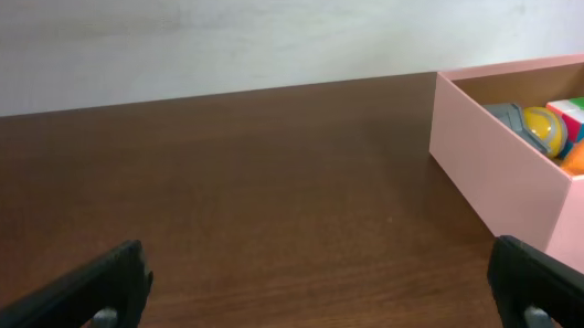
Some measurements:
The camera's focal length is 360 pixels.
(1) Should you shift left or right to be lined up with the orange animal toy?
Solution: right
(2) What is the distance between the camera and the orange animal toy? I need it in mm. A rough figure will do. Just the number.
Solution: 285
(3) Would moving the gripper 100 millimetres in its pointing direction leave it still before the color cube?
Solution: yep
